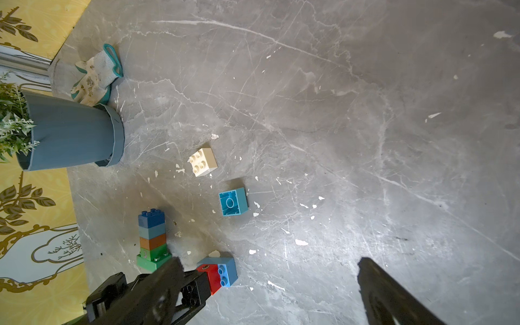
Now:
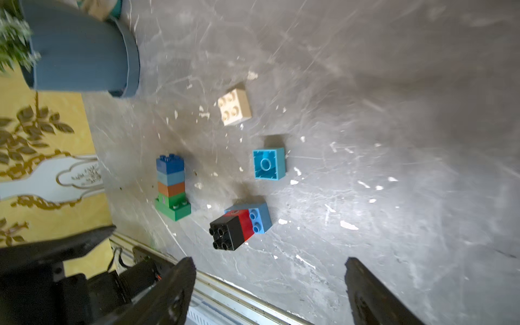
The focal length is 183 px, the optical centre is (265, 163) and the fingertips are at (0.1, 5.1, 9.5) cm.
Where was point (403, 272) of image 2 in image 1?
[347, 273]
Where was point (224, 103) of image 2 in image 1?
[194, 160]
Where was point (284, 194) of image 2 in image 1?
[250, 226]
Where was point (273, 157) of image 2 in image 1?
[234, 195]
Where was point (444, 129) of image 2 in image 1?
[341, 157]
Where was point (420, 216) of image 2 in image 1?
[345, 223]
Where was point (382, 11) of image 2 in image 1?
[289, 89]
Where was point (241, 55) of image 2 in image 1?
[205, 122]
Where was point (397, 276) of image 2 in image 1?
[344, 277]
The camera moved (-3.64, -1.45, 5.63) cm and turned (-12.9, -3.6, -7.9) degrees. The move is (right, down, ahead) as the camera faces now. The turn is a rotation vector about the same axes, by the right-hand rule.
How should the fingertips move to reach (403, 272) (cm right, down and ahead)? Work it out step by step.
Same point in image 1: (347, 273)
Lens distortion: small
Without the rotation = (347, 273) rotated by (12.9, 3.6, 7.9) degrees = (339, 235)
Disparity in x = 339 - 403 = -64 px
Pixels from centre = 339 - 265 = 74 px
Depth = (focal length * move right - pixels from centre * move ahead) / disparity = (183 * (-3.64) - 74 * 5.63) / (-64) = (-666.12 - 416.62) / (-64) = -1082.74 / (-64) = 16.9 cm
Right of the camera: about 12.8 cm
Down from the camera: about 9.4 cm
From the fingertips = (right, down, depth) - fingertips = (12.8, 9.4, 16.9) - (0.1, 5.1, 9.5) = (12.7, 4.3, 7.4) cm
Between the fingers? no
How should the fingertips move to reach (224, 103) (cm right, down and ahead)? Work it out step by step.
Same point in image 1: (194, 160)
Lens distortion: small
Without the rotation = (194, 160) rotated by (12.9, 3.6, 7.9) degrees = (209, 109)
Disparity in x = 209 - 224 = -15 px
Pixels from centre = 209 - 265 = -56 px
Depth = (focal length * move right - pixels from centre * move ahead) / disparity = (183 * (-3.64) - (-56) * 5.63) / (-15) = (-666.12 - (-315.28)) / (-15) = -350.84 / (-15) = 23.4 cm
Right of the camera: about -5.2 cm
Down from the camera: about -7.1 cm
From the fingertips = (right, down, depth) - fingertips = (-5.2, -7.1, 23.4) - (0.1, 5.1, 9.5) = (-5.3, -12.2, 13.9) cm
Between the fingers? no
